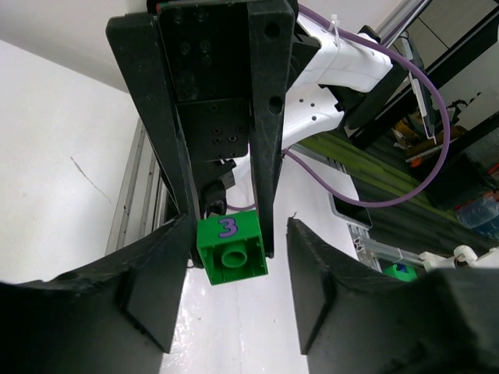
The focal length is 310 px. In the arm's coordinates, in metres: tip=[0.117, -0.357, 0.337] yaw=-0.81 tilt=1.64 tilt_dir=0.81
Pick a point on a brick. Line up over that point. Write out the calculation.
Brick: at (231, 248)
Going straight down, the gripper lands at: (234, 226)
Offset right in the image: about 0.002 m
Offset up in the image: about -0.009 m
Image right, in the arm's axes = (cos(yaw), sin(yaw)) = (cos(-0.81), sin(-0.81)) = (0.689, -0.724)
Image up, in the arm's axes = (-sin(yaw), cos(yaw)) = (0.724, 0.689)
Move = offset right * image right + offset up * image up = 0.002 * (0.689, -0.724) + (-0.009) * (0.724, 0.689) = (-0.005, -0.008) m
New position = tip + move = (0.117, -0.357) + (-0.005, -0.008) = (0.112, -0.365) m
Length of the move = sqrt((-0.005)^2 + (-0.008)^2) = 0.009 m
Lined up before the move (within 0.02 m)? 0.009 < 0.02, so yes
